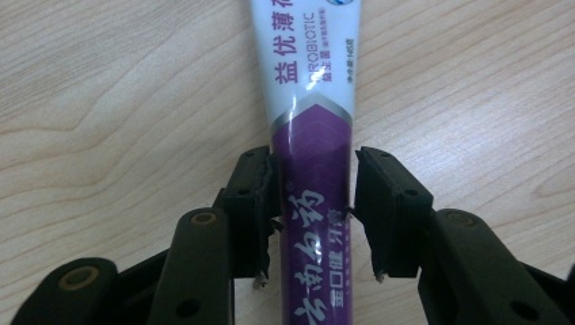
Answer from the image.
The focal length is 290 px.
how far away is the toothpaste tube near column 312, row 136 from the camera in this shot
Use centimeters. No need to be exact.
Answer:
9 centimeters.
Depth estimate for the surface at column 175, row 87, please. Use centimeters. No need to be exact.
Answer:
12 centimeters.
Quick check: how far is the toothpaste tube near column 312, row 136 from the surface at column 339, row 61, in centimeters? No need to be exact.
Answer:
3 centimeters.
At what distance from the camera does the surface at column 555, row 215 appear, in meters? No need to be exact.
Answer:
0.13 meters.
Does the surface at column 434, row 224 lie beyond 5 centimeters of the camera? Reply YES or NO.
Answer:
YES.
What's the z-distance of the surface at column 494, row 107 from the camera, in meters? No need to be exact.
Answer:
0.12 meters.
